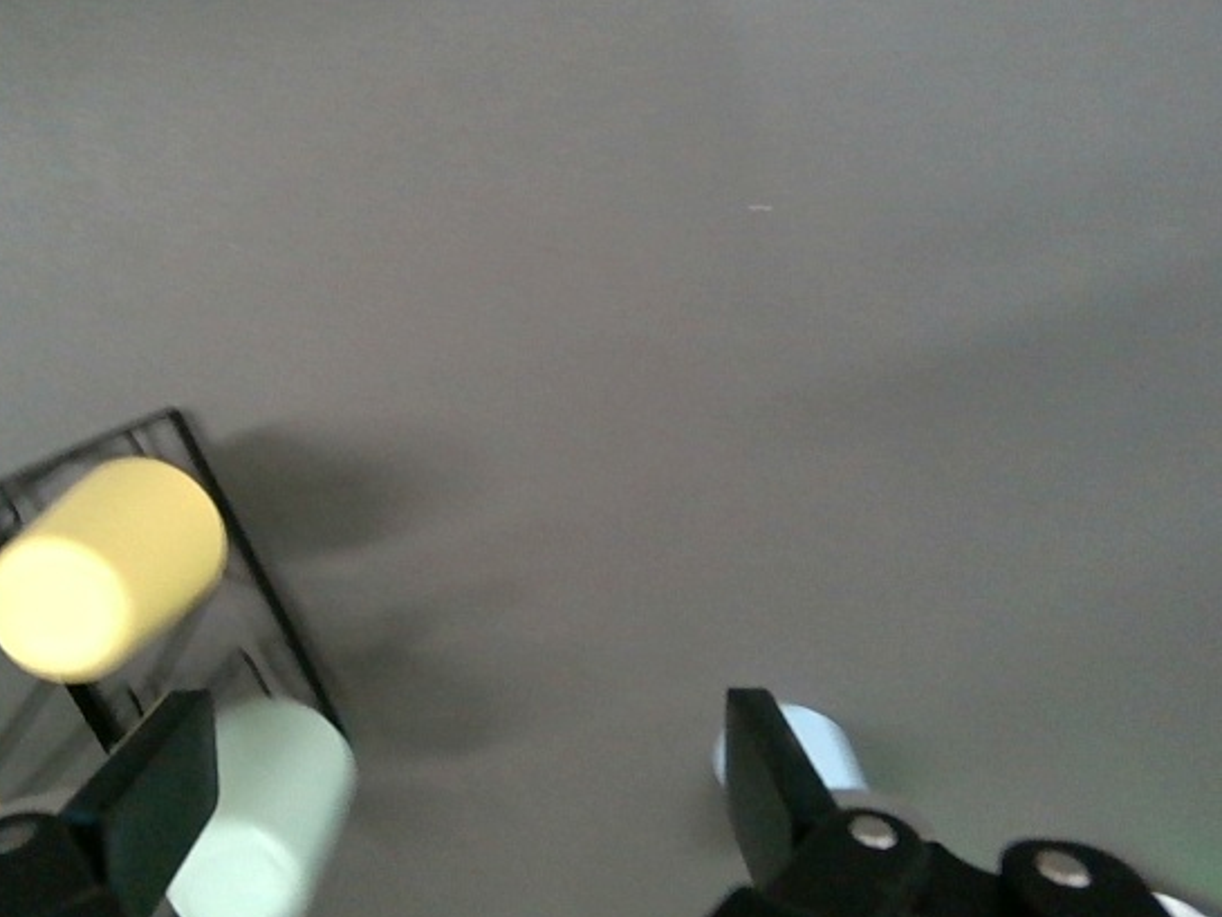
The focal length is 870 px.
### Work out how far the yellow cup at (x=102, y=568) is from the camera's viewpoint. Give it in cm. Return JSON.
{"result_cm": 32.6}

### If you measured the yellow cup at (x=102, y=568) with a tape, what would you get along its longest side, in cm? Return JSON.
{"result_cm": 10.3}

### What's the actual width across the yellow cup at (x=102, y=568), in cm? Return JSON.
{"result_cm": 6.7}

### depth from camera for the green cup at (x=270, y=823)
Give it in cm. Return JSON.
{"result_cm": 36.3}

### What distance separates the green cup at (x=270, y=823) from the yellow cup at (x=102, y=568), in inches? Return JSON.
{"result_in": 5.2}

